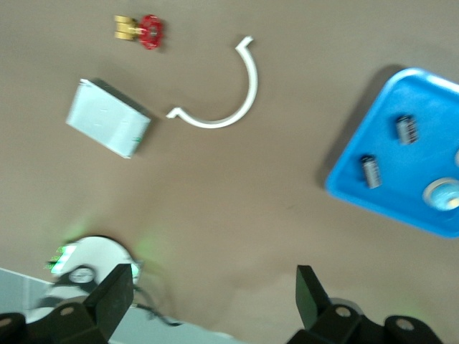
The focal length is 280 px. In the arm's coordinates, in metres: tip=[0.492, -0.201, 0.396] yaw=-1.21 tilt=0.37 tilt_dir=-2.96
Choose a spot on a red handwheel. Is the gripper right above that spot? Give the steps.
Red handwheel: pixel (150, 26)
Going straight down, the gripper lands at: (239, 117)
Gap right in the image ≈ -0.136 m
Gap up in the image ≈ 0.150 m
Image right, in the arm's axes = (cos(yaw), sin(yaw)) = (cos(-1.21), sin(-1.21)) = (0.353, -0.936)
Image up, in the arm's axes = (-sin(yaw), cos(yaw)) = (0.936, 0.353)
Move = gap right × image right + gap up × image up = -0.136 × (0.353, -0.936) + 0.150 × (0.936, 0.353) = (0.092, 0.180) m
Goal = tip + move = (0.492, -0.201) + (0.092, 0.180) = (0.584, -0.021) m
Length of the move = √(0.092² + 0.180²) = 0.202 m
Lined up (within 0.02 m)? 0.202 ≥ 0.02, so no
